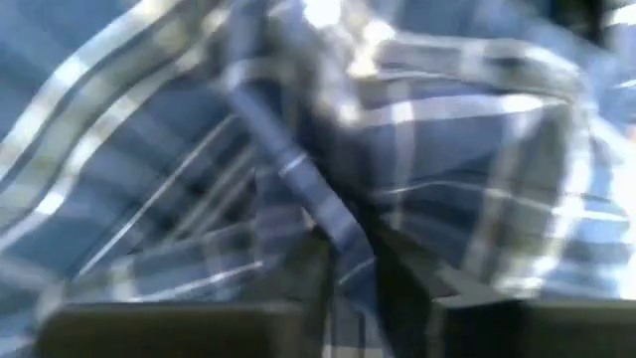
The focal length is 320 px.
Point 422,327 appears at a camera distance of 62mm.
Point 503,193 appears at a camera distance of 111mm.
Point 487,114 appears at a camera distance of 108mm.
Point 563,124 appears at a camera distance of 111mm.
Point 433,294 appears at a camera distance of 60mm.
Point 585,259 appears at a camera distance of 116mm.
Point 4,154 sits 115mm from the camera.
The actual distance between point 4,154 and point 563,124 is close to 198mm.
